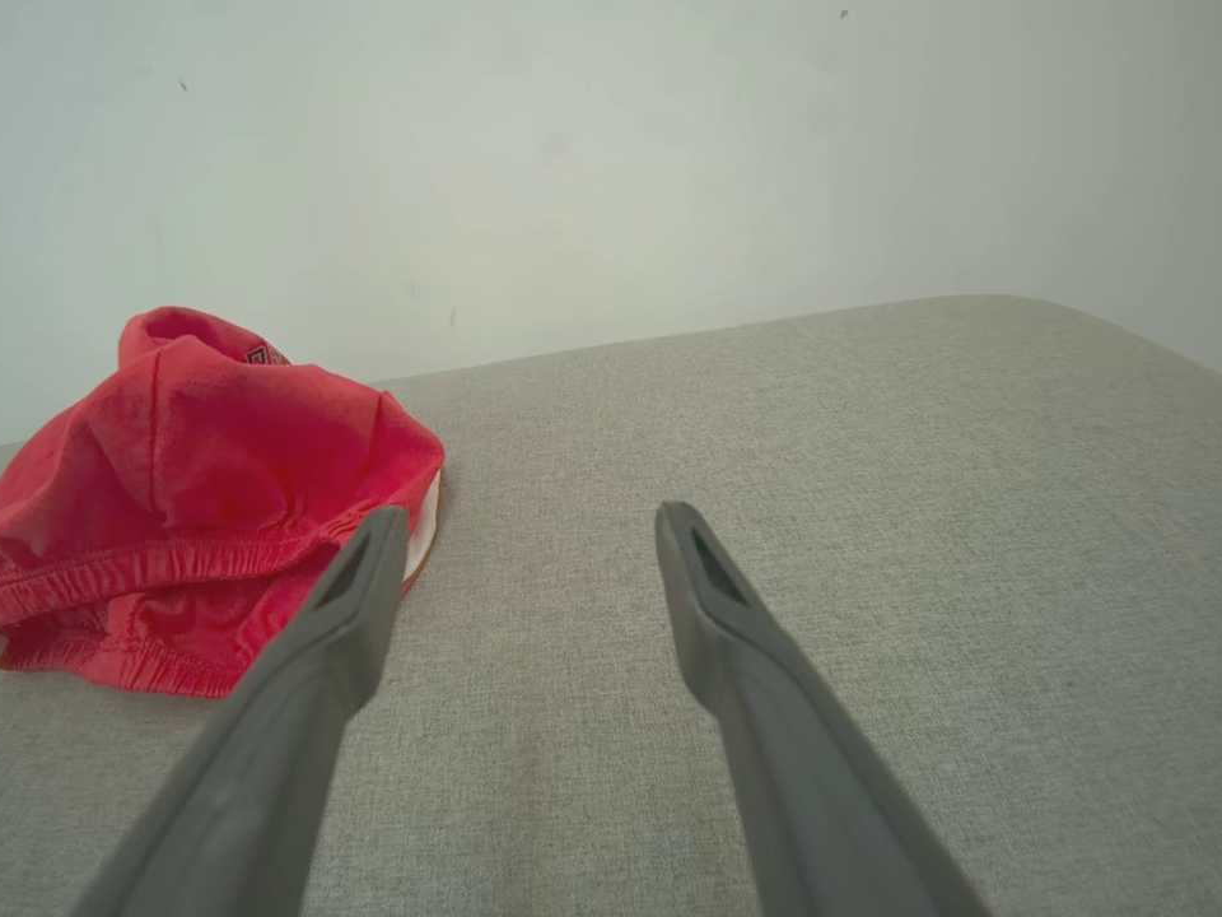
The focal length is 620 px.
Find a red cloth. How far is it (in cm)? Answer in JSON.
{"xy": [176, 507], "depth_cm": 22.5}
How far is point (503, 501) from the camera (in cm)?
30.2
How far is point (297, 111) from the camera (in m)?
0.552
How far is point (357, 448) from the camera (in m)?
0.264
